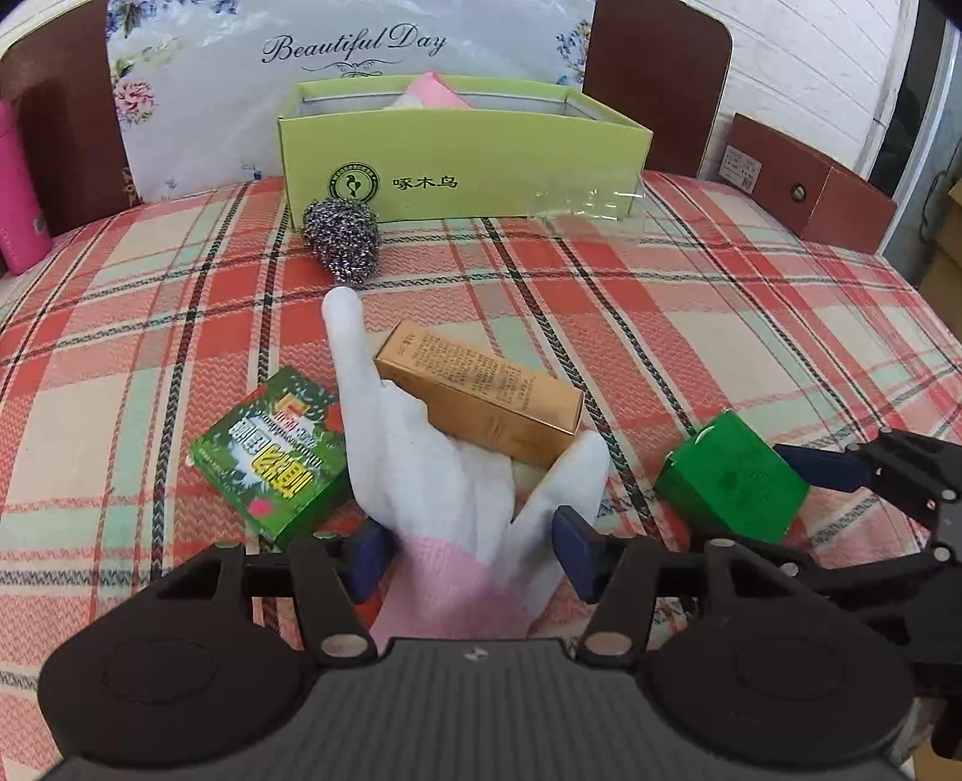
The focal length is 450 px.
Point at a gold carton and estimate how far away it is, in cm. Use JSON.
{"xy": [481, 403], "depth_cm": 16.5}
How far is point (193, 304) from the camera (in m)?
0.232
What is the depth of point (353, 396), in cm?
14.7
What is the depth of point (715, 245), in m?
0.363
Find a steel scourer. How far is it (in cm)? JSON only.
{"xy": [343, 238], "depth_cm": 23.4}
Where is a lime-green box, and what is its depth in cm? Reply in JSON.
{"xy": [463, 163], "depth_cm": 28.1}
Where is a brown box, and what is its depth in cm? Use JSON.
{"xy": [805, 193], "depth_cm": 39.1}
